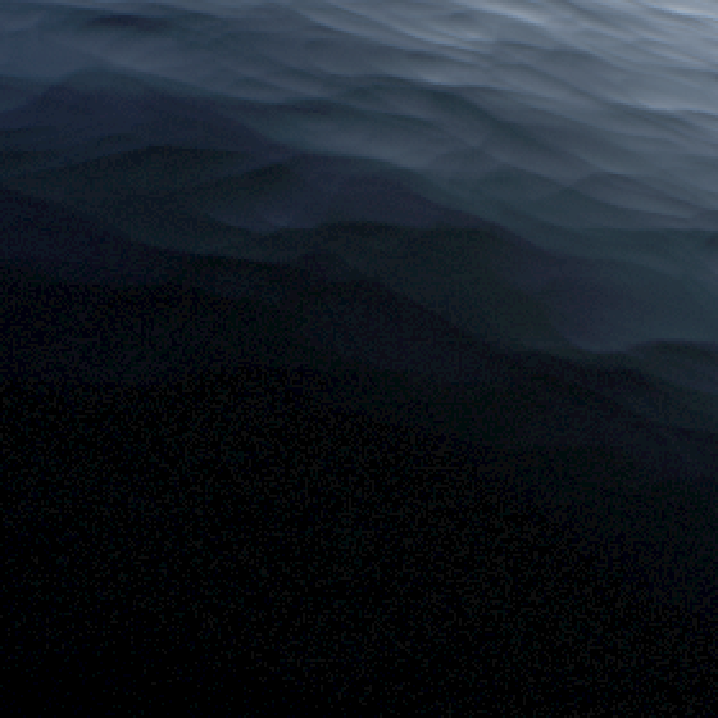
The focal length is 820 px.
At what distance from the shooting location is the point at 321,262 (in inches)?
780

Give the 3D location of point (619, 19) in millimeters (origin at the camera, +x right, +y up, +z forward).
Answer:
(14115, 17752, 45803)

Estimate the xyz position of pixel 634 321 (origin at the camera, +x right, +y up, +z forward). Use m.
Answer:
(7.00, 0.90, 20.43)

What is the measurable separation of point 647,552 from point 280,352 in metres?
8.02

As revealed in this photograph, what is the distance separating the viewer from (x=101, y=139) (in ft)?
73.8

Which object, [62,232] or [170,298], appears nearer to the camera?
[170,298]

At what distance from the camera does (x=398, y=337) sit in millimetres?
17966

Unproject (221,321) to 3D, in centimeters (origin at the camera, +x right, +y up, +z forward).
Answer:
(-261, 60, 1718)

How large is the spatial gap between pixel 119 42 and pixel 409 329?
15.2 m

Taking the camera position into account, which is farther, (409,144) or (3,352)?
(409,144)

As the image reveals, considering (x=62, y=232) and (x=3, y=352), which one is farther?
(x=62, y=232)

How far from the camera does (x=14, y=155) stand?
68.9 ft

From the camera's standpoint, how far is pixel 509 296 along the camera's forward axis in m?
20.3

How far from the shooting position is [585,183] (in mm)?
26960

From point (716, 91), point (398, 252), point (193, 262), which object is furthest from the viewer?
point (716, 91)

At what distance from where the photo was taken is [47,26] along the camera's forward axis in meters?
27.6

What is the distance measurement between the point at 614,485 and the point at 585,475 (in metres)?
0.58

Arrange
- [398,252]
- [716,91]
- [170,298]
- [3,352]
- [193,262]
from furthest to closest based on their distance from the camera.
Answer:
[716,91] > [398,252] > [193,262] > [170,298] > [3,352]

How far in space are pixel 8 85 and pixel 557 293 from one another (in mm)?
14893

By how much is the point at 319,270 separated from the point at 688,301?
10.1 metres

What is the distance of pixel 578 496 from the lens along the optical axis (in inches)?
582

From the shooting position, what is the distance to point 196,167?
880 inches

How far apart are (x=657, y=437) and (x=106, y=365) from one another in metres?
10.9
